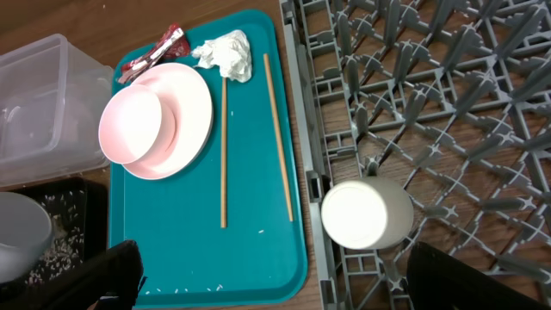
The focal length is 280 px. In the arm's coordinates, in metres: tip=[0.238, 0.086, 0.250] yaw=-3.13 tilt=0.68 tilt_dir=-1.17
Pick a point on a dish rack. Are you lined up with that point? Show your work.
Dish rack: at (422, 73)
Going straight down, the gripper lands at: (326, 228)
Gap right in the image ≈ 0.105 m
Gap up in the image ≈ 0.171 m
Image right, in the arm's axes = (cos(yaw), sin(yaw)) = (cos(-3.13), sin(-3.13)) = (-1.000, -0.012)
Image up, in the arm's axes = (-sin(yaw), cos(yaw)) = (0.012, -1.000)
Move = gap right × image right + gap up × image up = 0.105 × (-1.000, -0.012) + 0.171 × (0.012, -1.000) = (-0.103, -0.172) m
Goal = tip + move = (0.238, 0.086) + (-0.103, -0.172) = (0.135, -0.086) m
Length of the move = √((-0.103)² + (-0.172)²) = 0.200 m
Lined up (within 0.02 m)? 0.200 ≥ 0.02, so no
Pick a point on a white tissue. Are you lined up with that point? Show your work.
White tissue: at (225, 52)
Going straight down, the gripper lands at: (326, 228)
Gap right in the image ≈ -0.143 m
Gap up in the image ≈ 0.232 m
Image right, in the arm's axes = (cos(yaw), sin(yaw)) = (cos(-3.13), sin(-3.13)) = (-1.000, -0.012)
Image up, in the arm's axes = (-sin(yaw), cos(yaw)) = (0.012, -1.000)
Move = gap right × image right + gap up × image up = -0.143 × (-1.000, -0.012) + 0.232 × (0.012, -1.000) = (0.146, -0.230) m
Goal = tip + move = (0.238, 0.086) + (0.146, -0.230) = (0.384, -0.144) m
Length of the move = √(0.146² + (-0.230)²) = 0.272 m
Lined up (within 0.02 m)? 0.272 ≥ 0.02, so no
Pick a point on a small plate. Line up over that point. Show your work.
Small plate: at (173, 78)
Going straight down, the gripper lands at: (326, 228)
Gap right in the image ≈ -0.243 m
Gap up in the image ≈ 0.215 m
Image right, in the arm's axes = (cos(yaw), sin(yaw)) = (cos(-3.13), sin(-3.13)) = (-1.000, -0.012)
Image up, in the arm's axes = (-sin(yaw), cos(yaw)) = (0.012, -1.000)
Move = gap right × image right + gap up × image up = -0.243 × (-1.000, -0.012) + 0.215 × (0.012, -1.000) = (0.246, -0.212) m
Goal = tip + move = (0.238, 0.086) + (0.246, -0.212) = (0.484, -0.126) m
Length of the move = √(0.246² + (-0.212)²) = 0.325 m
Lined up before moving (within 0.02 m)? 0.325 ≥ 0.02, so no
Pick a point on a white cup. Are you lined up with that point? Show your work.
White cup: at (366, 206)
Going straight down, the gripper lands at: (326, 228)
Gap right in the image ≈ 0.033 m
Gap up in the image ≈ 0.019 m
Image right, in the arm's axes = (cos(yaw), sin(yaw)) = (cos(-3.13), sin(-3.13)) = (-1.000, -0.012)
Image up, in the arm's axes = (-sin(yaw), cos(yaw)) = (0.012, -1.000)
Move = gap right × image right + gap up × image up = 0.033 × (-1.000, -0.012) + 0.019 × (0.012, -1.000) = (-0.033, -0.019) m
Goal = tip + move = (0.238, 0.086) + (-0.033, -0.019) = (0.205, 0.067) m
Length of the move = √((-0.033)² + (-0.019)²) = 0.038 m
Lined up (within 0.02 m)? 0.038 ≥ 0.02, so no
